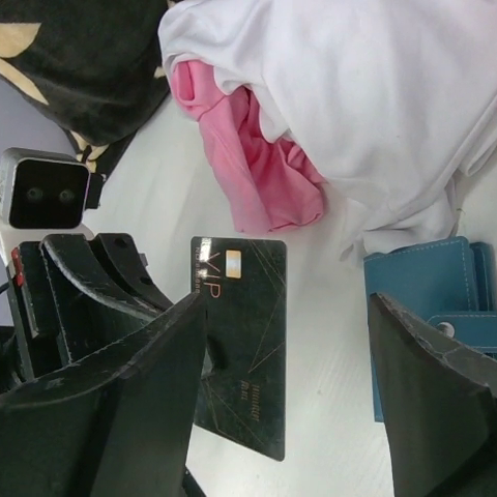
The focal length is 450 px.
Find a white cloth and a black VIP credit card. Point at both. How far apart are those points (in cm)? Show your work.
White cloth: pixel (376, 77), depth: about 25.9 cm
Black VIP credit card: pixel (239, 266), depth: about 17.8 cm
Difference across the image: about 12.8 cm
Depth difference = 25.9 - 17.8 = 8.1 cm
Straight-line distance = sqrt(difference across the image^2 + depth difference^2) = sqrt(12.8^2 + 8.1^2) = 15.1 cm
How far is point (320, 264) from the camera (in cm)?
34.5
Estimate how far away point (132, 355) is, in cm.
9.1
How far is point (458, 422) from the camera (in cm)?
7.0
